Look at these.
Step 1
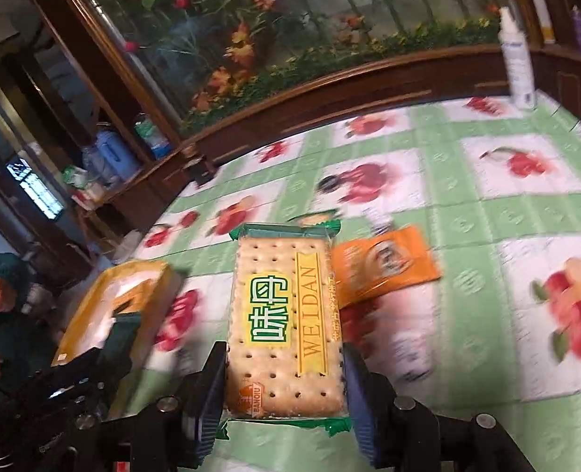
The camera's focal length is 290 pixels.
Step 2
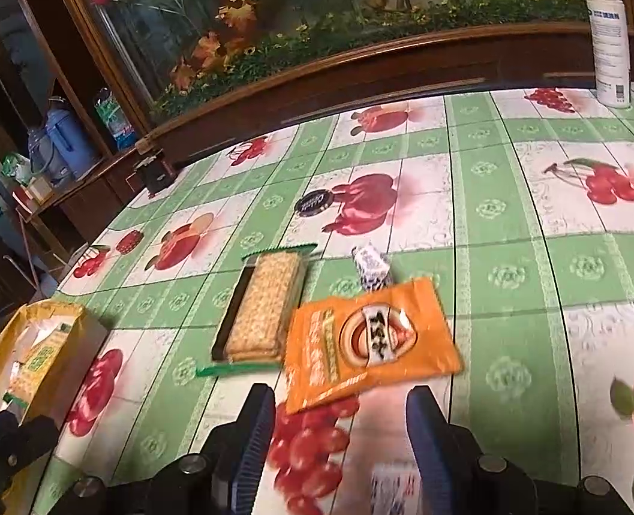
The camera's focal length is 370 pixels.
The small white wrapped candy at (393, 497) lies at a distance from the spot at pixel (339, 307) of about 10.4 cm.
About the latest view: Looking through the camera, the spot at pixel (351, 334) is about 18.9 cm away.
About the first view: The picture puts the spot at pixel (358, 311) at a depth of 21.9 cm.
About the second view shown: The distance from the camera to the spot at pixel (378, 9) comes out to 95.2 cm.
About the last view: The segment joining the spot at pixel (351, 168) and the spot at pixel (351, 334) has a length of 22.0 cm.
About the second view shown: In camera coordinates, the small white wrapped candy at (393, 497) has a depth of 12.9 cm.
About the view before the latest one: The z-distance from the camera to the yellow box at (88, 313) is 38.3 cm.
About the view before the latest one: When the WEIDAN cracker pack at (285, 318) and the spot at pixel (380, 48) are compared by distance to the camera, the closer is the WEIDAN cracker pack at (285, 318).
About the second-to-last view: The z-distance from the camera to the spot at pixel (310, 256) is 14.1 cm.
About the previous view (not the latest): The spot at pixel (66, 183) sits 162.2 cm from the camera.
